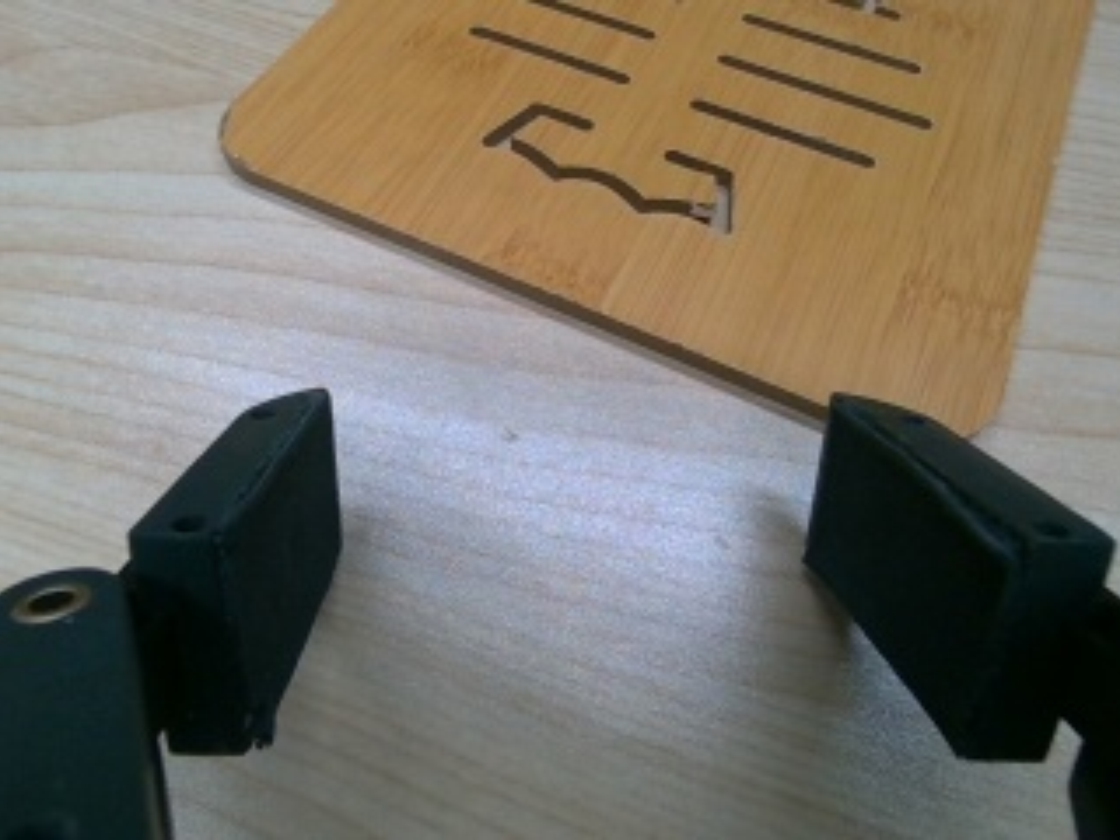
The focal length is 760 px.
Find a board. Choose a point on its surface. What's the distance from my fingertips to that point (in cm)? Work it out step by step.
Where the fingertips would meet: at (573, 464), depth ≈ 11.2 cm
Board: at (743, 173), depth ≈ 13.8 cm
Ahead = object depth − fingertip depth = 13.8 − 11.2 = 2.6 cm
Right of the fingertips ≈ 3.3 cm
Down from the fingertips ≈ -5.1 cm
Distance = √(ahead² + right² + down²) = √(2.6² + 3.3² + (-5.1)²) = 6.6 cm
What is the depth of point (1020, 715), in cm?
6.7
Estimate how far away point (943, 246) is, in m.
0.131
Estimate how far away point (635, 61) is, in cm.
15.3
